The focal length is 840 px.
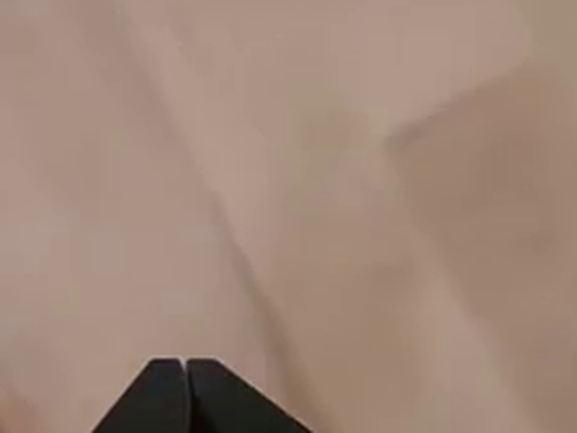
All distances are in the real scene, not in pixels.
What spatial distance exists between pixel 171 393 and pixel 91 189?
0.502 ft

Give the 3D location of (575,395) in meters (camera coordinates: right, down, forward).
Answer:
(0.068, 0.044, 0.220)

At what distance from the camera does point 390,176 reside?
0.23 m

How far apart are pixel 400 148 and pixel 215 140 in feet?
0.16

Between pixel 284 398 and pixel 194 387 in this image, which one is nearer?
pixel 194 387

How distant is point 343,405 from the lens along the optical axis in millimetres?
224

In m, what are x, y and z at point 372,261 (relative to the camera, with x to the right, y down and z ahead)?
(0.020, 0.012, 0.228)

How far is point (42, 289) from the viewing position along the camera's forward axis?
23.3 cm

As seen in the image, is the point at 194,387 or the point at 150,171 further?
the point at 150,171

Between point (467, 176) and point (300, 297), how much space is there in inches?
2.08

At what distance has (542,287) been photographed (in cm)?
22.4

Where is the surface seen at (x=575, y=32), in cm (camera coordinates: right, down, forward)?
(7.0, -4.6, 23.2)

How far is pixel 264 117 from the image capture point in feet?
0.77

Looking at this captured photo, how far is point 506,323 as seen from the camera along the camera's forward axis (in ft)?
0.73

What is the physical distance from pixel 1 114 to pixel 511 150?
5.59 inches

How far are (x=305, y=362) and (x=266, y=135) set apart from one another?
62mm

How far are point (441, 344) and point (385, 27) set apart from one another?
3.35 inches

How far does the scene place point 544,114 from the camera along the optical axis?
0.23 meters

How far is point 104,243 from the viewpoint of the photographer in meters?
0.23

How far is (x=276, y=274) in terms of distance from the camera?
22.9 centimetres
